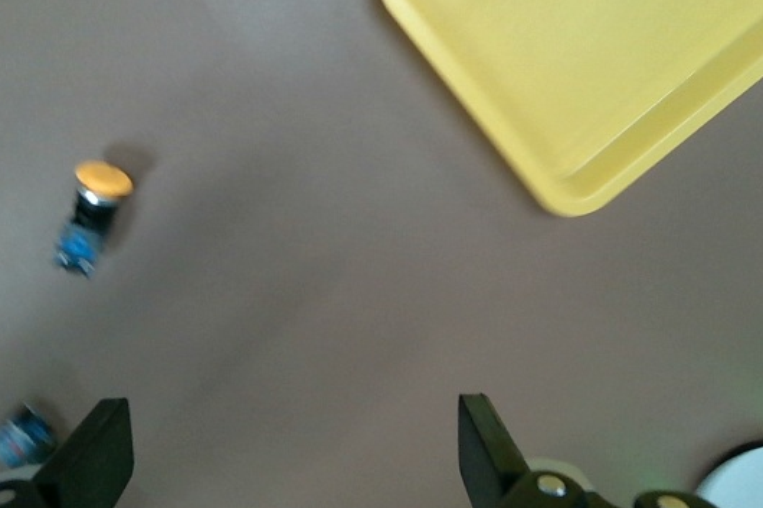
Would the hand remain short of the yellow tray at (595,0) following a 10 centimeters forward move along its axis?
Yep

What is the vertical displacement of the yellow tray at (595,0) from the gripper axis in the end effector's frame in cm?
Up: 18.3 centimeters

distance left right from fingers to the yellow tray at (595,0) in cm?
Right: 21.4 centimeters

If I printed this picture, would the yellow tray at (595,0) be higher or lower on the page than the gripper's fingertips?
Higher

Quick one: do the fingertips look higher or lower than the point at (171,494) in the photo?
Higher

